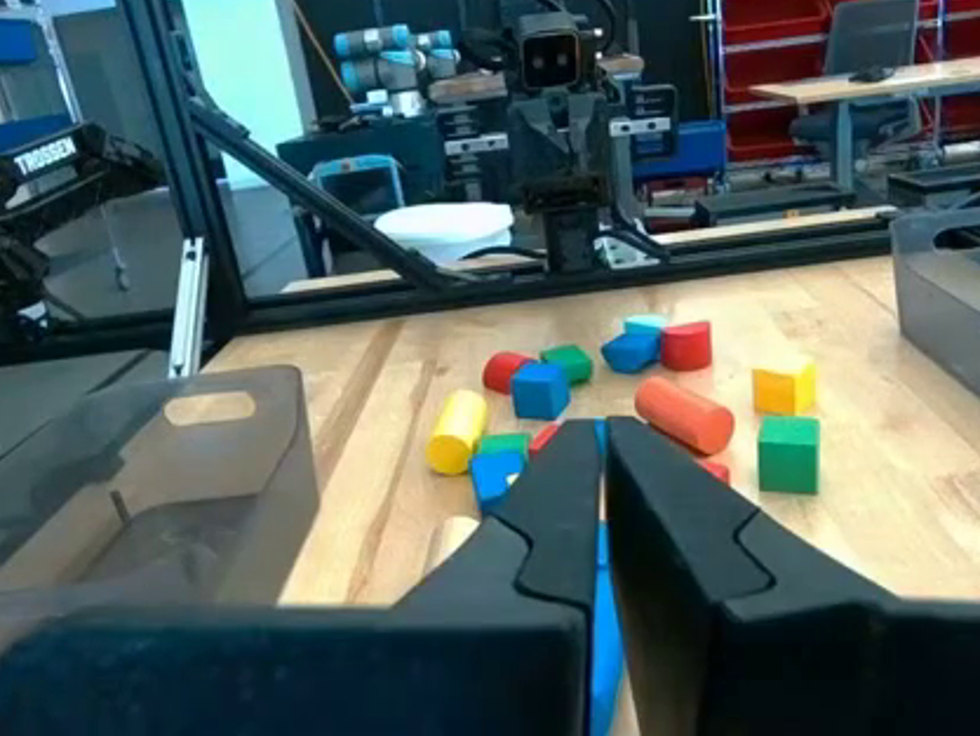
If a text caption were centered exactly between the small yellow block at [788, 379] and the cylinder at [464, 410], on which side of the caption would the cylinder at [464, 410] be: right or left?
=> Left.
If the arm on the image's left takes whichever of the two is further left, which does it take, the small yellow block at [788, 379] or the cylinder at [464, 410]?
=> The cylinder.
